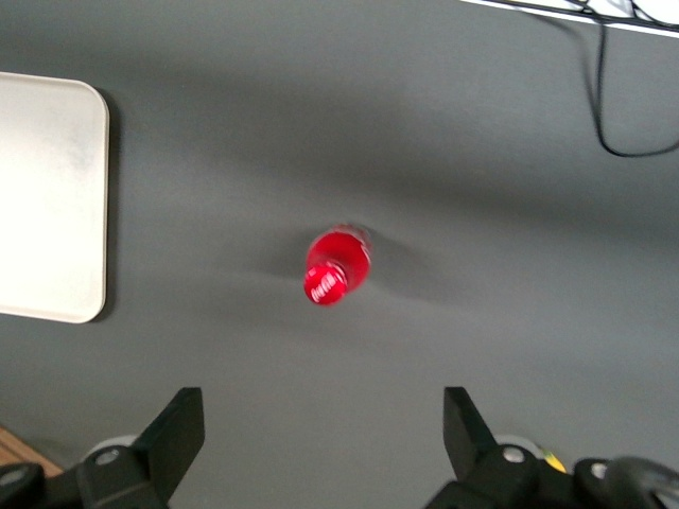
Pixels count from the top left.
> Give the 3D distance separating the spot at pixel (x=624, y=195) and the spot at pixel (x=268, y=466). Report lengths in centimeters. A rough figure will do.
Straight line: 50 centimeters.
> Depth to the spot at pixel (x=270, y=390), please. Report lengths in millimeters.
Around 473 millimeters.
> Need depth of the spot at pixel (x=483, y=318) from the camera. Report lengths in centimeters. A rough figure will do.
The camera is 44 centimeters from the spot at pixel (x=483, y=318).
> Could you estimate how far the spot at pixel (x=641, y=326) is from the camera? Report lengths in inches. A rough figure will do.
About 17 inches from the camera.
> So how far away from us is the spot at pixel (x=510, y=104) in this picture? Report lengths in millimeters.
I'd estimate 409 millimeters.
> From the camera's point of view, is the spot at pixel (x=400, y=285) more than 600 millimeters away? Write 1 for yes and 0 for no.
0
